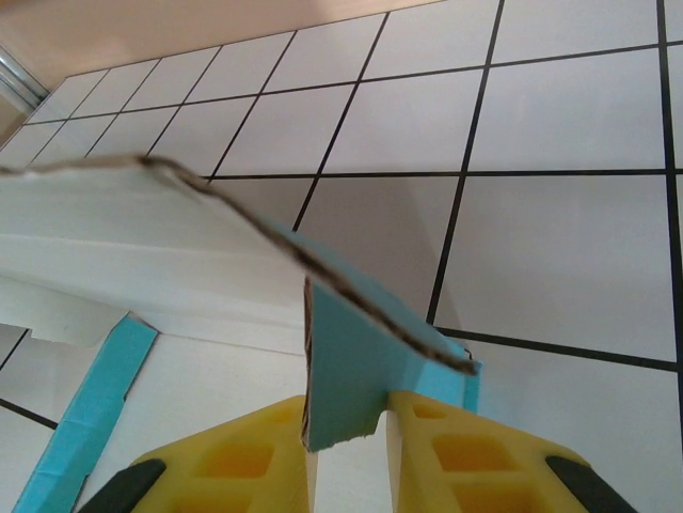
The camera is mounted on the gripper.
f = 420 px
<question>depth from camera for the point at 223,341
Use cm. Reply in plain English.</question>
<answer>24.4 cm from the camera.</answer>
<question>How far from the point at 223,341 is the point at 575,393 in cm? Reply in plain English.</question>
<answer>17.9 cm</answer>
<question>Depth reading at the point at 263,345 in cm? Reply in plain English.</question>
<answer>Depth: 22.7 cm.</answer>
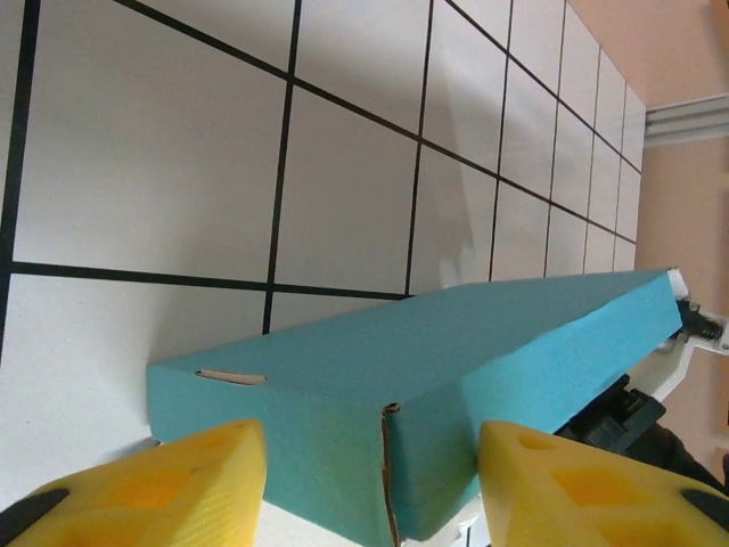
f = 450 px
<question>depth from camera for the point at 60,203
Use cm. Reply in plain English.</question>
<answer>15.2 cm from the camera.</answer>
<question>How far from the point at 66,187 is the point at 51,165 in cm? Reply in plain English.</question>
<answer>0.8 cm</answer>
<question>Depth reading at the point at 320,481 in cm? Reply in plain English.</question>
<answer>Depth: 9.4 cm.</answer>
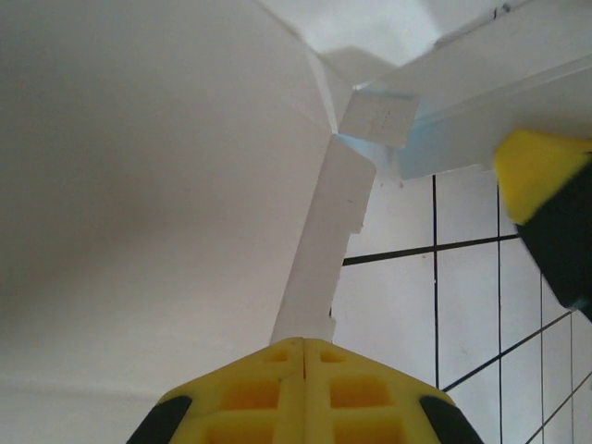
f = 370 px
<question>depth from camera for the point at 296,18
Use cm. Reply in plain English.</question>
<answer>16.3 cm from the camera.</answer>
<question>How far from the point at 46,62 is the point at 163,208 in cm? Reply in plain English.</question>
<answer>5.6 cm</answer>
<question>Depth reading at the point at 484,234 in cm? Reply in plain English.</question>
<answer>Depth: 29.0 cm.</answer>
